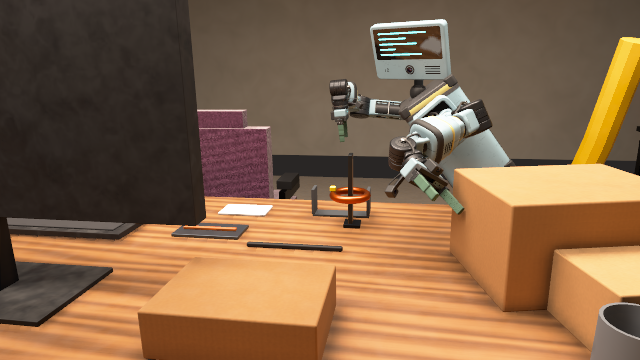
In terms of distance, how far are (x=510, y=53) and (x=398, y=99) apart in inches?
55.78

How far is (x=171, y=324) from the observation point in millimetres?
744

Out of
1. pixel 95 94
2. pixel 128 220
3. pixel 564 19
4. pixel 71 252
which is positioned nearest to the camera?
pixel 95 94

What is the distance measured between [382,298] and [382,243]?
29.8 centimetres

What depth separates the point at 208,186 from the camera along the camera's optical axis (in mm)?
1947

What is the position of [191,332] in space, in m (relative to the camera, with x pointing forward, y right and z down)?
(0.741, -0.208, 0.247)

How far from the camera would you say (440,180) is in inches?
43.43

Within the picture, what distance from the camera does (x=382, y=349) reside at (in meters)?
0.786

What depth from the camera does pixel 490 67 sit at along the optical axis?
5568mm

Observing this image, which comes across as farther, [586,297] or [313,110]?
[313,110]

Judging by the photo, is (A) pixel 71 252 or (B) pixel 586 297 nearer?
(B) pixel 586 297

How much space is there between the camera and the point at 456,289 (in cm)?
98.6

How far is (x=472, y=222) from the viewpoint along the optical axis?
1.021 meters

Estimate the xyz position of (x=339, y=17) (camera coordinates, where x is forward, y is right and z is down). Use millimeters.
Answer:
(5717, 243, -2028)

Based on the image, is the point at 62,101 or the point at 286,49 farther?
the point at 286,49

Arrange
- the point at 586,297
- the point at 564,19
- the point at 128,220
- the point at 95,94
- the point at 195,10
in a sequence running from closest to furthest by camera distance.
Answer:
the point at 586,297 → the point at 95,94 → the point at 128,220 → the point at 564,19 → the point at 195,10

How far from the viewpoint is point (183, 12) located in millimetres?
799

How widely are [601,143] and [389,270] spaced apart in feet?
5.192

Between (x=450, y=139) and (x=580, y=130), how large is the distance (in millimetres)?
5230

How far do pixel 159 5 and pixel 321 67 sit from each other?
5267 millimetres

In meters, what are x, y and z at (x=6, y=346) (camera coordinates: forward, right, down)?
(0.814, -0.557, 0.296)

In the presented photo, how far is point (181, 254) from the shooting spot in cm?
119.2

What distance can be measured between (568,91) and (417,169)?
5.304 metres
